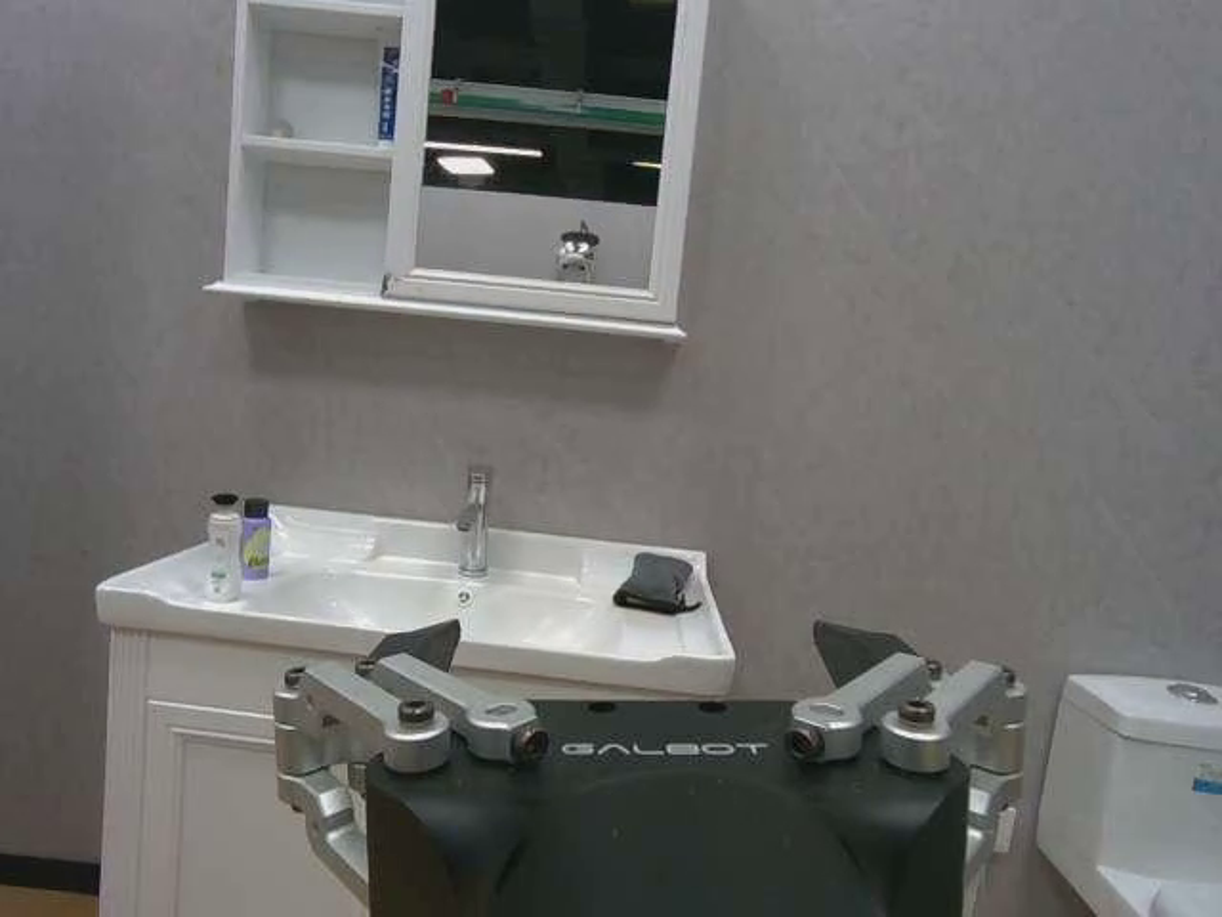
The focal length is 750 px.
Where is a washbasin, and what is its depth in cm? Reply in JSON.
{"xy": [358, 577], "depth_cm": 124.5}
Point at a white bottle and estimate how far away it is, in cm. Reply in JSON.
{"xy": [222, 587], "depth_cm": 101.9}
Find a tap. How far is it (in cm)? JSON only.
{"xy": [472, 520], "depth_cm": 121.9}
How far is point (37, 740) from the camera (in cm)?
143.7
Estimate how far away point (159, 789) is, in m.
0.95
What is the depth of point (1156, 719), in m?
1.15
